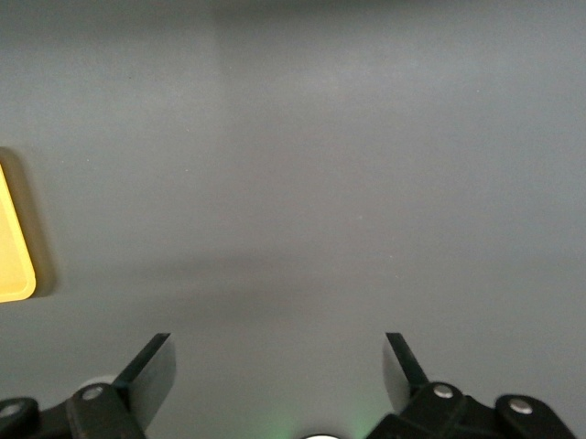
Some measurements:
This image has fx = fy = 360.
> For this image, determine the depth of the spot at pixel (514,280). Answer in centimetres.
60 centimetres, roughly.
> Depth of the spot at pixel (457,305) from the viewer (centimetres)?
About 61 centimetres from the camera.
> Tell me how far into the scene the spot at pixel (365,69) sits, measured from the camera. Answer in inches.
I'd say 21 inches.
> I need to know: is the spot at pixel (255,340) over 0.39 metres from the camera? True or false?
True.
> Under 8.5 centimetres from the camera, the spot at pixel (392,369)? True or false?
False.
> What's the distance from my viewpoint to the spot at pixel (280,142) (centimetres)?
The camera is 56 centimetres from the spot at pixel (280,142).
